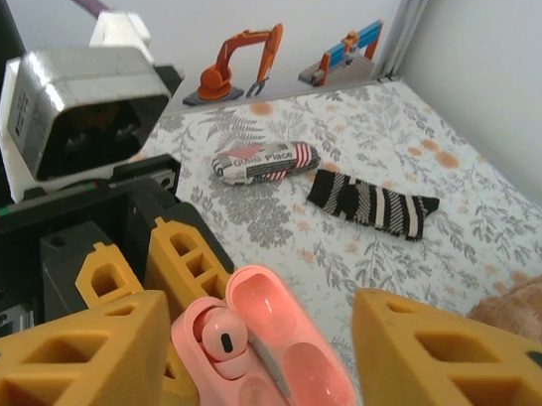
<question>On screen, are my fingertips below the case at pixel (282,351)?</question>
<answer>no</answer>
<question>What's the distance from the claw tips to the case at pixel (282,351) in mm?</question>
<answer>50</answer>
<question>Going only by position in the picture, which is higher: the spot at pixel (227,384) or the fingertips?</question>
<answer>the fingertips</answer>
